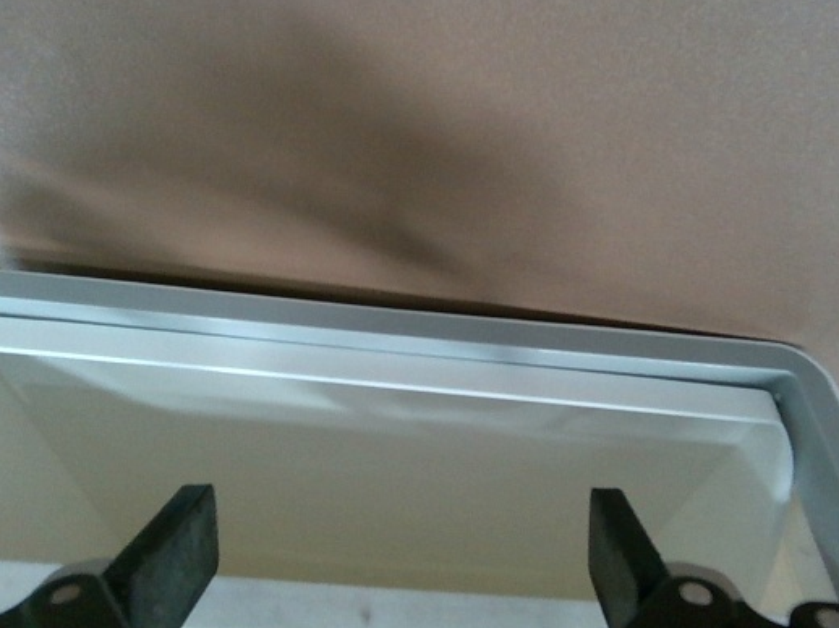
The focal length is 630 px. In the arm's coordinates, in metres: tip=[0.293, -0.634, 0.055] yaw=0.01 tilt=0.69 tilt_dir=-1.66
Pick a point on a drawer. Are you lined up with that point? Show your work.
Drawer: at (407, 360)
Spot straight below the gripper: (418, 401)
Gap right in the picture ≈ -0.004 m
Gap up in the picture ≈ 0.011 m
Picture right, in the arm's axes = (cos(yaw), sin(yaw)) = (cos(0.01), sin(0.01)) = (1.000, 0.010)
Picture up, in the arm's axes = (-sin(yaw), cos(yaw)) = (-0.010, 1.000)
Move = gap right × picture right + gap up × picture up = -0.004 × (1.000, 0.010) + 0.011 × (-0.010, 1.000) = (-0.004, 0.011) m
Goal = tip + move = (0.293, -0.634) + (-0.004, 0.011) = (0.289, -0.623) m
Distance to move = √((-0.004)² + 0.011²) = 0.012 m
Lined up (within 0.02 m)? 0.012 < 0.02, so yes
